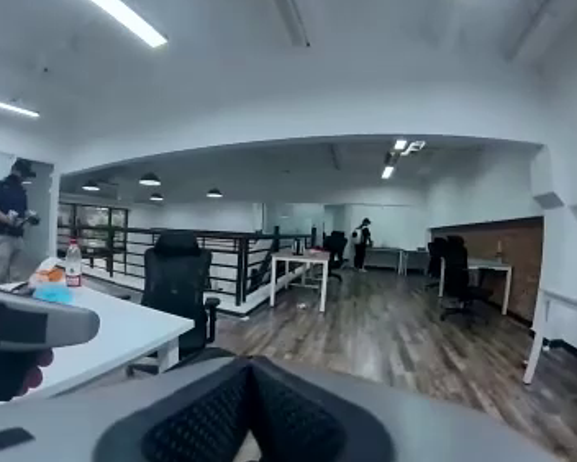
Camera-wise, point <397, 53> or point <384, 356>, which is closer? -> Point <384, 356>.
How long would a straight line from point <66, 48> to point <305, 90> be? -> 3.73 m.
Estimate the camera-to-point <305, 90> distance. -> 2.86 m.
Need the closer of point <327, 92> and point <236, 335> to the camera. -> Point <236, 335>.
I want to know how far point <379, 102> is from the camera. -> 2.63 m.
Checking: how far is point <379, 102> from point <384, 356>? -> 2.64 m.
